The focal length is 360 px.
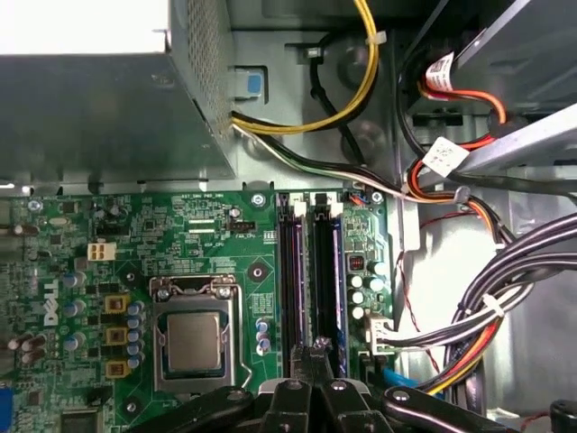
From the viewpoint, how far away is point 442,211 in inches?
9.26

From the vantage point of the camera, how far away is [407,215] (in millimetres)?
225

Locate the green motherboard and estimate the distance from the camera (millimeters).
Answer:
(226, 262), 214 millimeters

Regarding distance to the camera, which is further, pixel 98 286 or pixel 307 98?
pixel 307 98

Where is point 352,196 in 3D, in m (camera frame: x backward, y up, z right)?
(-0.212, 0.015, 0.039)

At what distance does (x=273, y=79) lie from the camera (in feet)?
0.767

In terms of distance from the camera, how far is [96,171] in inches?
7.54

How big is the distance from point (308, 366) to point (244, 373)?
89mm

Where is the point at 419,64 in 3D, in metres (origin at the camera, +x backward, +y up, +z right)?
(-0.176, 0.078, 0.066)

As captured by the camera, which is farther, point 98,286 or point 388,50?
point 388,50

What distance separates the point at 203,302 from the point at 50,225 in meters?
0.102

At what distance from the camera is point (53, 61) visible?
7.8 cm

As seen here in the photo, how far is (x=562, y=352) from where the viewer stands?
0.775ft

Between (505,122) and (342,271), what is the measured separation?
0.344 ft

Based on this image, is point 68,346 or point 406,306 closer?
point 68,346

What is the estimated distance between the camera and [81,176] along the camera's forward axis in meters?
0.200

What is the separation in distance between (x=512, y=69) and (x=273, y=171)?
0.137 metres

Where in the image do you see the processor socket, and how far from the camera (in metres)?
[194,338], 0.204 metres

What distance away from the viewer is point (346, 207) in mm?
219
